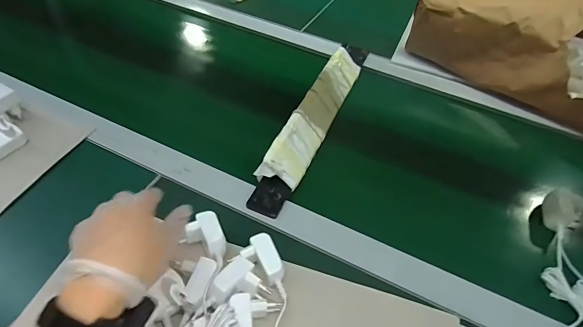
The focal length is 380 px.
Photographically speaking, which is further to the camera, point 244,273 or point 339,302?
point 339,302

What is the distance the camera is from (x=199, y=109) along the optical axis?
5.334 feet

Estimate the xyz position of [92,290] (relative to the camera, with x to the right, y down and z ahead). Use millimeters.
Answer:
(-155, 100, 293)

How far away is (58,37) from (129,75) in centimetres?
25.8

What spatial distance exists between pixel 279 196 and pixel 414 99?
554 millimetres

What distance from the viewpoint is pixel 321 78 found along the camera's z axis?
69.9cm

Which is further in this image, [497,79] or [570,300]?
[497,79]

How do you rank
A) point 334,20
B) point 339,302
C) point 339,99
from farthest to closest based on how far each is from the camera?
point 334,20
point 339,99
point 339,302

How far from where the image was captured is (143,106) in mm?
1513

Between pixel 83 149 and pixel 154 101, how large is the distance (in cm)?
97.7

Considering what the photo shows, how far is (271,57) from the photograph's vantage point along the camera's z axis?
1661 mm

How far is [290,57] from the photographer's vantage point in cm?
168.1

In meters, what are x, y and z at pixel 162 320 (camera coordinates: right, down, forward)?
(-0.145, 0.176, 0.420)

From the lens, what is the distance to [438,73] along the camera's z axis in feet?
2.681

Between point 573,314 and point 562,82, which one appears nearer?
point 573,314

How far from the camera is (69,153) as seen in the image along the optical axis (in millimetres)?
601

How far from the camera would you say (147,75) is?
147.1cm

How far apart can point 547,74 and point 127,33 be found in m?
1.301

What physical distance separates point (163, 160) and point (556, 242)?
0.610 m

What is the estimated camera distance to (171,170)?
596mm

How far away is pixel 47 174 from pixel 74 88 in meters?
0.906

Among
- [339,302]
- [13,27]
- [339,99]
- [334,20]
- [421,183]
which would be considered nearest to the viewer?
[339,302]

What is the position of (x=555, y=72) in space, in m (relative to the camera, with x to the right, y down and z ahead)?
(0.491, -0.170, 0.698)
